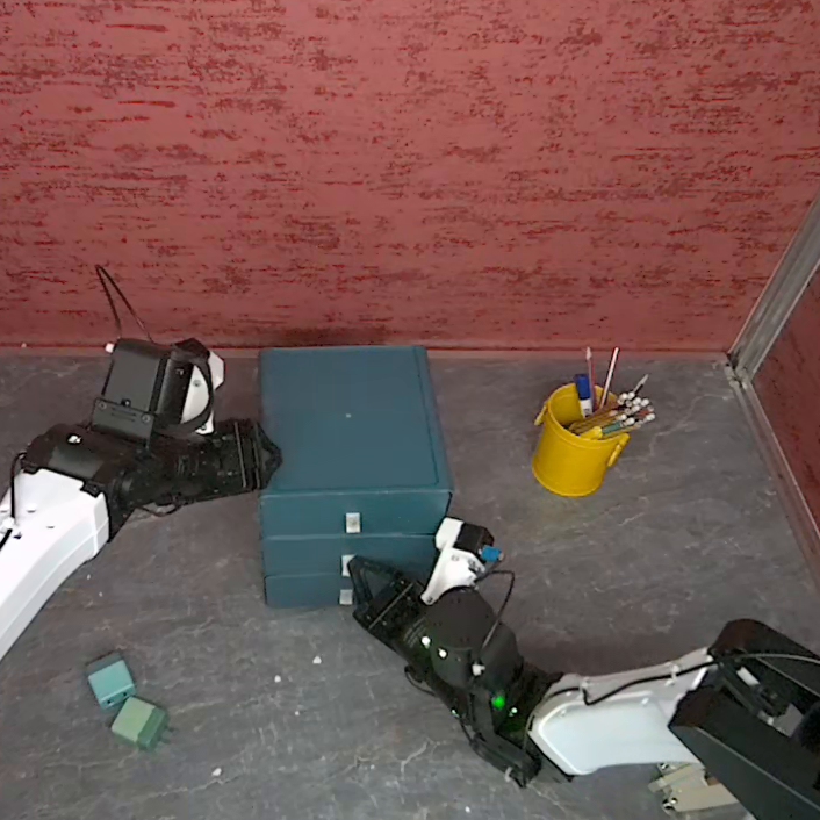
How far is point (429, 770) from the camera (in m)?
0.861
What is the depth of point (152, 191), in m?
1.056
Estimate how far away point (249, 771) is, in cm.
86.2
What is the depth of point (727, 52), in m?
0.922
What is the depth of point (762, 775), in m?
0.468
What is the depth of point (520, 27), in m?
0.896
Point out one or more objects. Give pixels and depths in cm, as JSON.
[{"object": "pens in cup", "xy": [612, 411], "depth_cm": 95.6}]
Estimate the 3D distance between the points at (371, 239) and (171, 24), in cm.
36.5
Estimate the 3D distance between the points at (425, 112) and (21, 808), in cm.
86.5
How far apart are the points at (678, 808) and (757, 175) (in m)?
0.746
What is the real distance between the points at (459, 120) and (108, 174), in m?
0.429
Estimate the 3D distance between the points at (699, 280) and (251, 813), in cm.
91.1
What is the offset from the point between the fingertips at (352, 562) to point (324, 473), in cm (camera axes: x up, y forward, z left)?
9.7, -6.1, 3.0
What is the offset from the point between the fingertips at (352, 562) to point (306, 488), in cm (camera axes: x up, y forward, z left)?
8.3, -7.1, 4.9
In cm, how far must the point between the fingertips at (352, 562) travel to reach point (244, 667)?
17.6
